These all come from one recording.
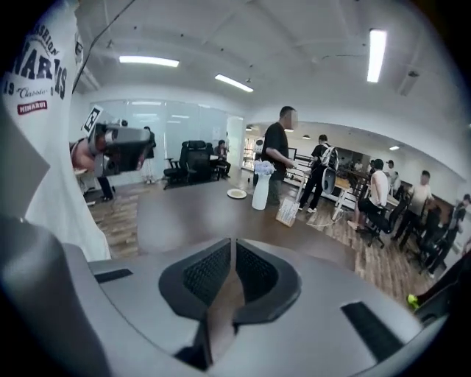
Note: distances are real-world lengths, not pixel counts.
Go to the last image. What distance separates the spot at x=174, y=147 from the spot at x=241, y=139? 2.74 meters
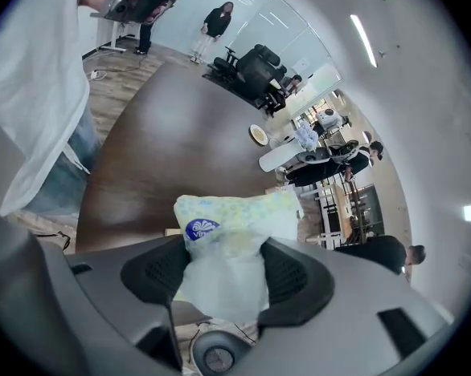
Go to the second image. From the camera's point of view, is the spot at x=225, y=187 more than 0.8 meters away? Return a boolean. false
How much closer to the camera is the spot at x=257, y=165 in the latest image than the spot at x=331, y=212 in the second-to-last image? 1.39 meters
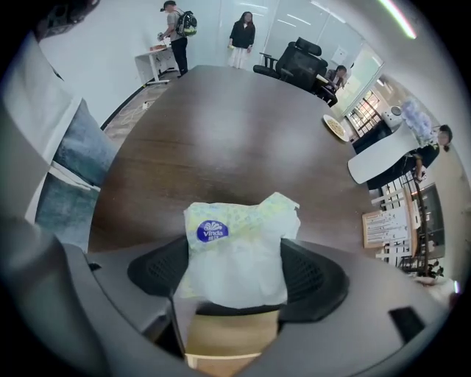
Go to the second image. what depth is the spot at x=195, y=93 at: 0.52 meters
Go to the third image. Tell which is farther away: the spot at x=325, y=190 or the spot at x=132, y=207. the spot at x=325, y=190
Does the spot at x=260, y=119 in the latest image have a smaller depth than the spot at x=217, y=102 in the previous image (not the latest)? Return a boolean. true
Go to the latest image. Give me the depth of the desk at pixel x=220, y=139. 0.23 meters
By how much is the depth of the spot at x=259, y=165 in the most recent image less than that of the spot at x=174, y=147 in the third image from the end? 2.78 meters
